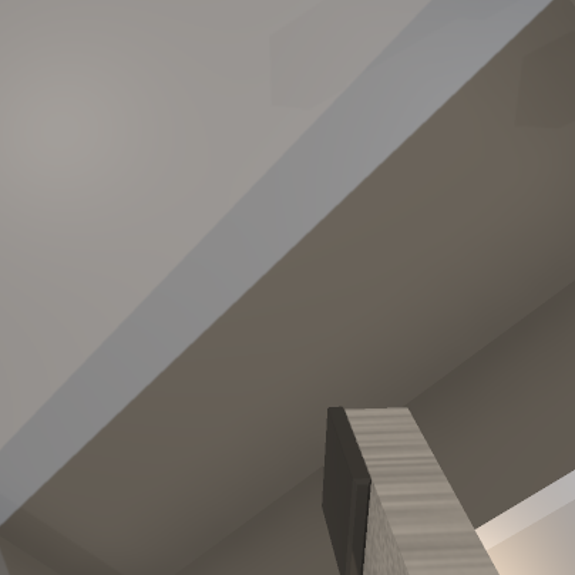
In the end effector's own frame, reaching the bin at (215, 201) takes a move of 0.02 m to the right, 0.01 m up and 0.11 m forward.
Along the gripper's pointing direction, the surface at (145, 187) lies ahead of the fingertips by 0.12 m.
